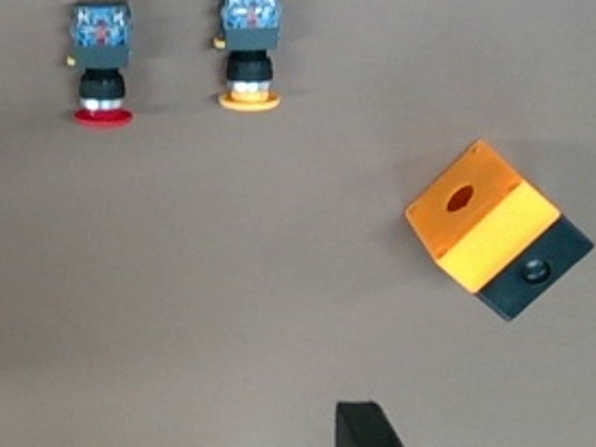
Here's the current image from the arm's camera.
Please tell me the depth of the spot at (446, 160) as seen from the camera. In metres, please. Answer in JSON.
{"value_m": 0.591}
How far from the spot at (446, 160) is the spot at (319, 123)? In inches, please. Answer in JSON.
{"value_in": 3.5}
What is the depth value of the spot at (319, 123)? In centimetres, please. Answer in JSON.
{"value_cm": 56.7}
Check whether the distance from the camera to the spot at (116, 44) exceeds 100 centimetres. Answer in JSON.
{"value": false}
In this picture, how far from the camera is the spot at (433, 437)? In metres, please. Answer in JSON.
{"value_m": 0.691}
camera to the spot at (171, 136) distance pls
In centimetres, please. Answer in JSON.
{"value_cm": 55.6}
